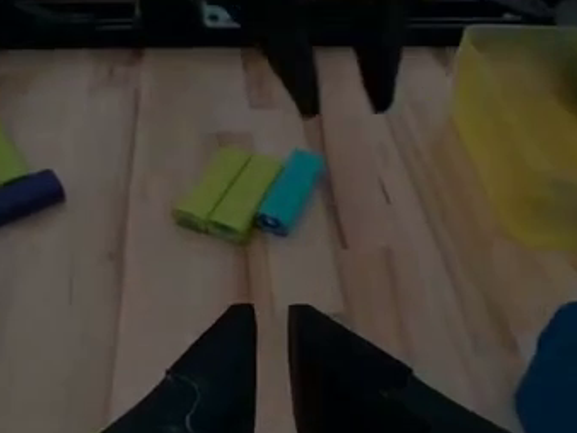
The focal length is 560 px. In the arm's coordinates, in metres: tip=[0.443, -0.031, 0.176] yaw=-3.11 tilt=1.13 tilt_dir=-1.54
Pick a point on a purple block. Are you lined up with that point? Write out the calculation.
Purple block: at (33, 193)
Where the gripper would land, going straight down: below the image
Gap right in the image ≈ -0.137 m
Gap up in the image ≈ 0.218 m
Image right, in the arm's axes = (cos(yaw), sin(yaw)) = (cos(-3.11), sin(-3.11)) = (-1.000, -0.032)
Image up, in the arm's axes = (-sin(yaw), cos(yaw)) = (0.032, -1.000)
Move = gap right * image right + gap up * image up = -0.137 * (-1.000, -0.032) + 0.218 * (0.032, -1.000) = (0.144, -0.214) m
Target = tip + move = (0.443, -0.031) + (0.144, -0.214) = (0.587, -0.245) m
Length of the move = sqrt(0.144^2 + (-0.214)^2) = 0.258 m
Lined up (within 0.02 m)? 0.258 >= 0.02, so no
